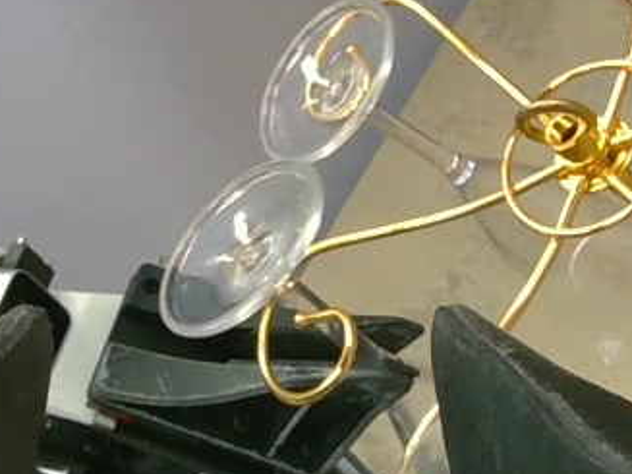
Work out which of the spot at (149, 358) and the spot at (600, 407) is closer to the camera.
The spot at (600, 407).
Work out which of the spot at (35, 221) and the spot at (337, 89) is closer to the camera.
The spot at (337, 89).
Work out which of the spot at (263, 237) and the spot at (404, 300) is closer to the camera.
The spot at (263, 237).
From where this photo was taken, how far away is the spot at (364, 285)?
Around 787 mm.
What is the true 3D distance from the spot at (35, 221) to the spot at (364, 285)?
Around 304 mm.
